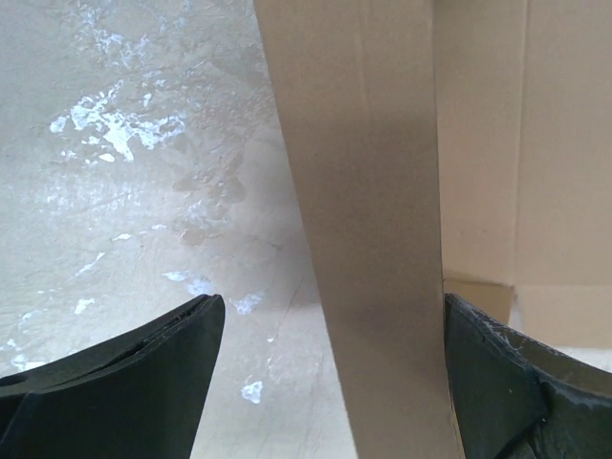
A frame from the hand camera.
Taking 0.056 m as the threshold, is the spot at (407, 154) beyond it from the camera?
Yes.
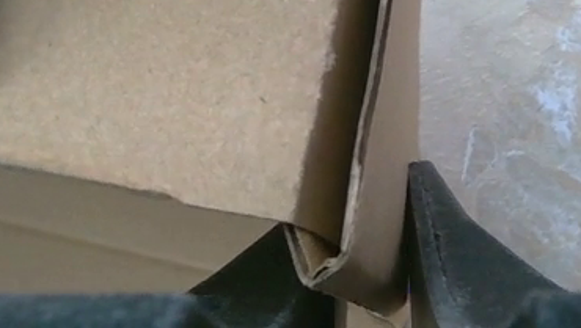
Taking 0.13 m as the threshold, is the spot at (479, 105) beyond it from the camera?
Yes.
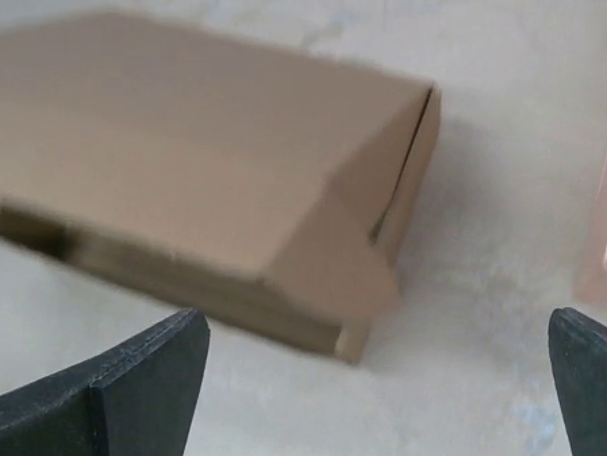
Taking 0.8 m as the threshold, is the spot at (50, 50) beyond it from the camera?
No.
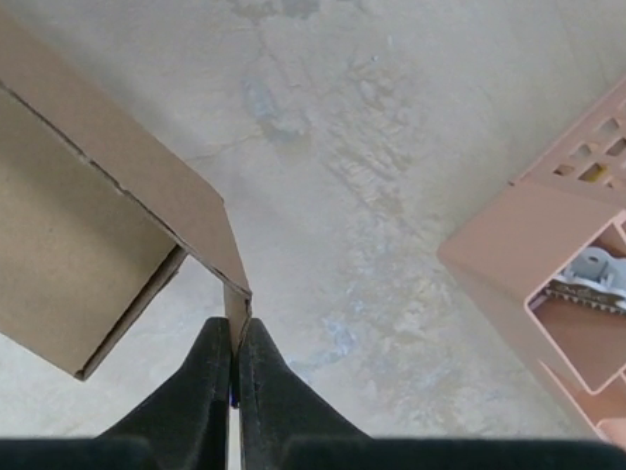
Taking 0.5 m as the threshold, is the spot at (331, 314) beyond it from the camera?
No.
